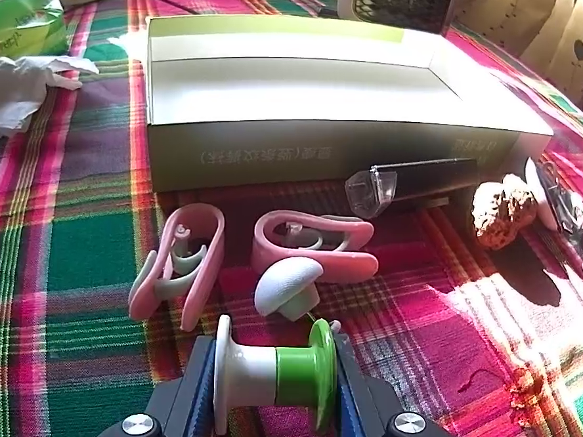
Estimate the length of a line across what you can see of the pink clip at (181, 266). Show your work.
Physical size ≈ 2.5 cm
Edge pixels: (149, 253), (214, 279)
Apparent size = √((214 − 149)² + (279 − 253)²) = 70 px
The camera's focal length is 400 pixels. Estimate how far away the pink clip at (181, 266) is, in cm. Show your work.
Depth = focal length × physical size / apparent size = 400 × 2.5 / 70 = 14.3 cm
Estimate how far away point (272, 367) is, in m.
0.10
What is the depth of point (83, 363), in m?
0.12
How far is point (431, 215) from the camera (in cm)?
19.2
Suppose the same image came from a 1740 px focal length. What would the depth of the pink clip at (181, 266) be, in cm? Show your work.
Depth = focal length × physical size / apparent size = 1740 × 2.5 / 70 = 62.1 cm
